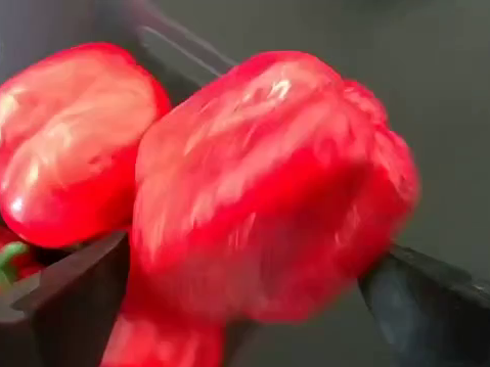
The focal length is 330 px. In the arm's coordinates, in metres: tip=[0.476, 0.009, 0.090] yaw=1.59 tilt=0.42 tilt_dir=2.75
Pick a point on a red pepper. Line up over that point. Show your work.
Red pepper: at (266, 189)
Spot straight below the gripper: (243, 245)
Error right in the image ≈ -0.004 m
Error up in the image ≈ 0.018 m
Image right, in the arm's axes = (cos(yaw), sin(yaw)) = (cos(1.59), sin(1.59)) = (-0.019, 1.000)
Image up, in the arm's axes = (-sin(yaw), cos(yaw)) = (-1.000, -0.019)
Move = error right × image right + error up × image up = -0.004 × (-0.019, 1.000) + 0.018 × (-1.000, -0.019) = (-0.018, -0.004) m
New position = tip + move = (0.476, 0.009) + (-0.018, -0.004) = (0.458, 0.005) m
Distance to move = √((-0.018)² + (-0.004)²) = 0.018 m
Lined up to begin with (within 0.02 m)? 0.018 < 0.02, so yes
